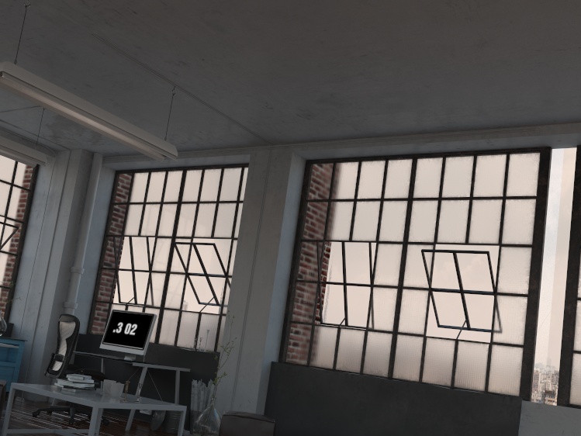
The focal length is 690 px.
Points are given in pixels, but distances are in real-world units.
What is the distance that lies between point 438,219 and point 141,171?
419 centimetres

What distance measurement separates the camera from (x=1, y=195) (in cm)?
882

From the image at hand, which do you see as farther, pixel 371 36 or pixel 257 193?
pixel 257 193

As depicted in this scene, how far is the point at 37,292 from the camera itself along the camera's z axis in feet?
28.5

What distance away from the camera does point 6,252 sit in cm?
886

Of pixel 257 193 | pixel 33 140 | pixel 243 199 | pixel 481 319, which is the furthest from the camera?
pixel 33 140

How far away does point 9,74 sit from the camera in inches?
188

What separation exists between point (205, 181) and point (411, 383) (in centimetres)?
365

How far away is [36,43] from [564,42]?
13.5ft

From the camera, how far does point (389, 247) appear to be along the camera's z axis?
702 centimetres

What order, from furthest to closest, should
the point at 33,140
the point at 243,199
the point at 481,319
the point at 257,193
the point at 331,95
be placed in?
the point at 33,140, the point at 243,199, the point at 257,193, the point at 481,319, the point at 331,95

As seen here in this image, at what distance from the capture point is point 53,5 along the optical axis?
16.8 feet

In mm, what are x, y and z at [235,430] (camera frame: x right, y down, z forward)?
(-473, 1835, 5824)

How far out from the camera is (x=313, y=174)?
25.3 ft

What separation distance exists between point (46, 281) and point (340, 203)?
13.0ft

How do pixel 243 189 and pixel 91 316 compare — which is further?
pixel 91 316

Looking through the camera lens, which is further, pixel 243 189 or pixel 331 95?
pixel 243 189

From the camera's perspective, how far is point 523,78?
536 cm

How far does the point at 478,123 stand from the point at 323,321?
2.56 meters

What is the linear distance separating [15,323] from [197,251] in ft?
9.18

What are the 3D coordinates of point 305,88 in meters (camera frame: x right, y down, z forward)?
(0.12, -1.12, 6.04)

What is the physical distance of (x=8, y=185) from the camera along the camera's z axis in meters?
8.92

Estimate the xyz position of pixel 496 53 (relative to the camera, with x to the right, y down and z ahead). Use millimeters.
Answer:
(1450, -1158, 5023)
